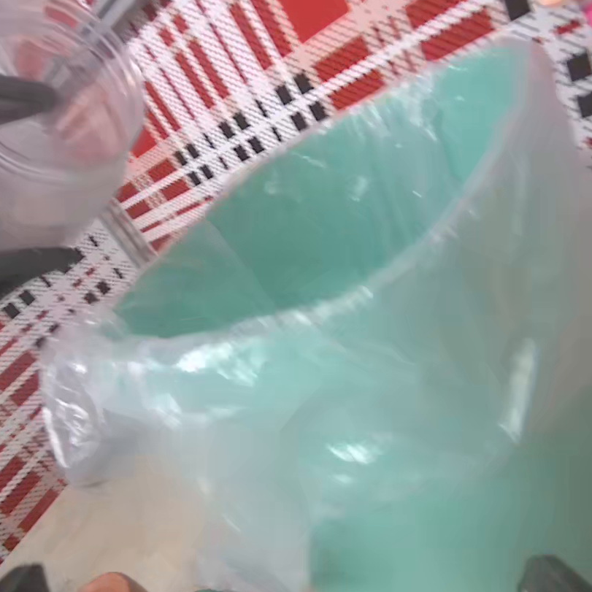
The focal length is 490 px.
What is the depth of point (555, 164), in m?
0.153
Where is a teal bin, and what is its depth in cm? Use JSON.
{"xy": [365, 352], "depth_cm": 13.4}
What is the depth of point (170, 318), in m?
0.293
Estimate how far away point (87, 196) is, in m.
0.206
